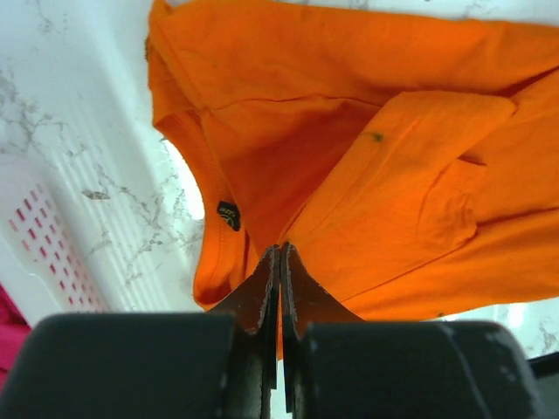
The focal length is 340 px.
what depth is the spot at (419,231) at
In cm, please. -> ~26.4 centimeters
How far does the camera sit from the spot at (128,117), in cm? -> ~20.3 centimeters
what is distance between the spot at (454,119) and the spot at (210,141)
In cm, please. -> ~15.1 centimeters
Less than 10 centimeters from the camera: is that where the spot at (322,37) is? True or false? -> false
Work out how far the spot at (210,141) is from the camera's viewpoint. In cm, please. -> ~20.8 centimeters
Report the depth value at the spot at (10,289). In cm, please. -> ~12.3 centimeters
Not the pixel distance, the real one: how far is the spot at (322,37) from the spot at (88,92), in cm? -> ~13.8 centimeters
